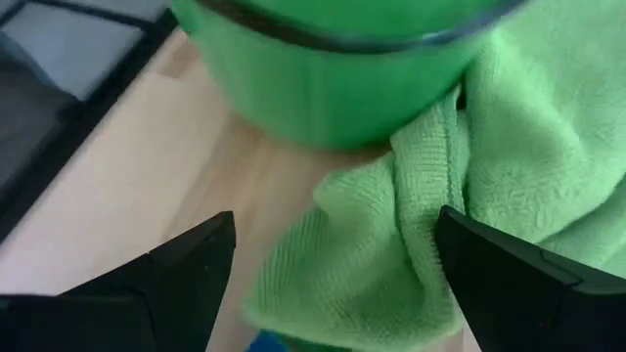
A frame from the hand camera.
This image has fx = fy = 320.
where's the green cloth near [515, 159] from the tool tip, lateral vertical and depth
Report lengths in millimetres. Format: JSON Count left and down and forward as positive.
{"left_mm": -59, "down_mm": -22, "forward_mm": 6}
